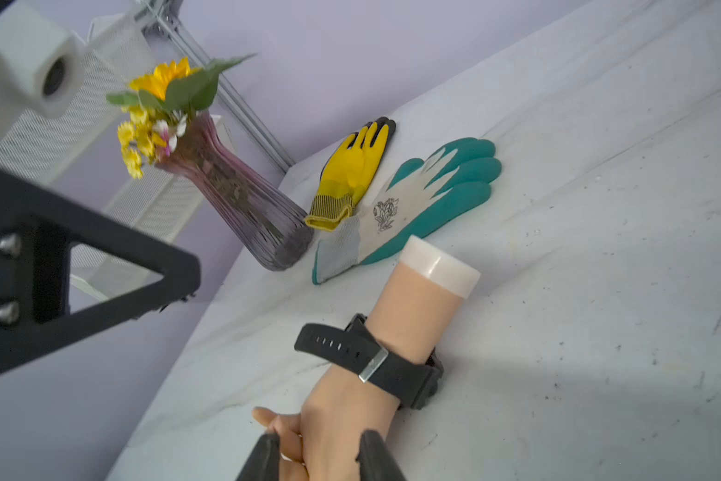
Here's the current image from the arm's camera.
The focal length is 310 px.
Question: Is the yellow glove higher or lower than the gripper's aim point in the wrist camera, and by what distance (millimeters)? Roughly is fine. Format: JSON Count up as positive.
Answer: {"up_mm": 5}

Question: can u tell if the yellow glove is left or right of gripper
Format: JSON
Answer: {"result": "right"}

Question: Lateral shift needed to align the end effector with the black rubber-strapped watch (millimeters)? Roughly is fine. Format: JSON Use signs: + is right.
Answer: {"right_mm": 21}

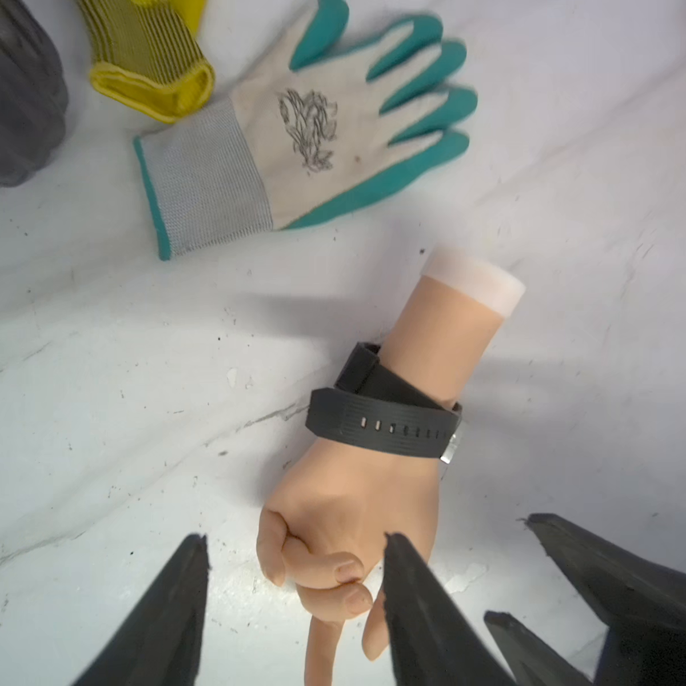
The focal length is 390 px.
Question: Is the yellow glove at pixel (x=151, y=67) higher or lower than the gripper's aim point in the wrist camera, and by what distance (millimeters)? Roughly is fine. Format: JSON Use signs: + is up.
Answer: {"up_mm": 117}

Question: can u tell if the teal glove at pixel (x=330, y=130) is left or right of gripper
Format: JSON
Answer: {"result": "right"}

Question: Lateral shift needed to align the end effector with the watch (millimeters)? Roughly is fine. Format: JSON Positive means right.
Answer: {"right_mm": 34}

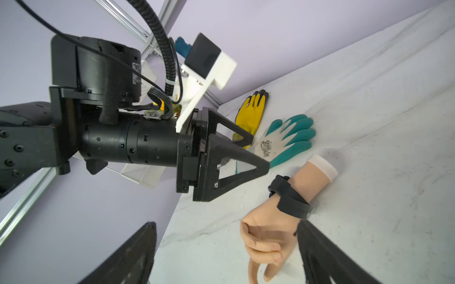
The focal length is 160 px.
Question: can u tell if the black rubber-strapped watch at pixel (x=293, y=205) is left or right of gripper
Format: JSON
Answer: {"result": "right"}

